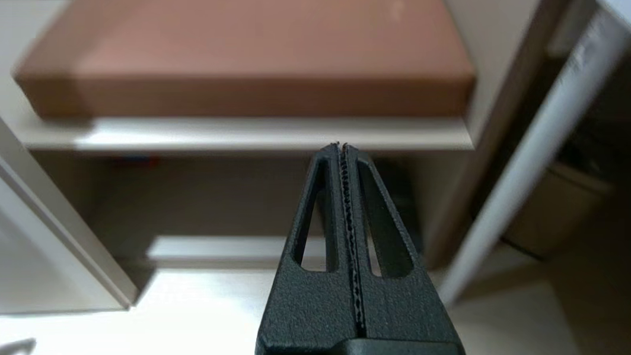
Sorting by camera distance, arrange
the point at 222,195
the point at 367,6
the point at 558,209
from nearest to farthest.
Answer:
the point at 367,6 → the point at 558,209 → the point at 222,195

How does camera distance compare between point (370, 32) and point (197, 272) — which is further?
point (197, 272)

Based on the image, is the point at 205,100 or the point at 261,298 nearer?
the point at 205,100

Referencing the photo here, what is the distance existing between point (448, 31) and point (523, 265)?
588 millimetres

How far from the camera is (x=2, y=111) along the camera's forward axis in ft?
1.962

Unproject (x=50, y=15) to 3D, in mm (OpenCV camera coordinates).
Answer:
(-568, -347, 790)

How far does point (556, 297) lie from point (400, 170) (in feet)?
1.433

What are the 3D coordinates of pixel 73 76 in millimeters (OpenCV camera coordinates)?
(-348, -145, 532)

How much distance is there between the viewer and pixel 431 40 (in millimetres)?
579

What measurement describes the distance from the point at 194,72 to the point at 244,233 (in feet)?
1.438

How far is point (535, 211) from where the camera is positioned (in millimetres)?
821

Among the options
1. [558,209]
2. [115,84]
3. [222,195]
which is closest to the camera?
[115,84]

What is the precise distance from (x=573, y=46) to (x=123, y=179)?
0.949m

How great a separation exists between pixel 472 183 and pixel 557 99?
0.227 meters

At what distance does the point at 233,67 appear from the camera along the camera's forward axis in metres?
0.536

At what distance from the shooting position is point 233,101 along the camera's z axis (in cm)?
56.7

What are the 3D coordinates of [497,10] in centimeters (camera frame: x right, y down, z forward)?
(22.9, -21.1, 49.0)

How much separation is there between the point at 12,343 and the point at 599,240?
134.1 cm

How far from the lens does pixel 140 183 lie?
3.106ft

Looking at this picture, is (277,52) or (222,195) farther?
(222,195)

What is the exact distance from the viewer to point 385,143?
0.571 meters

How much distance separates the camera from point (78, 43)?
564mm

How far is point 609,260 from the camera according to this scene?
91.1 centimetres
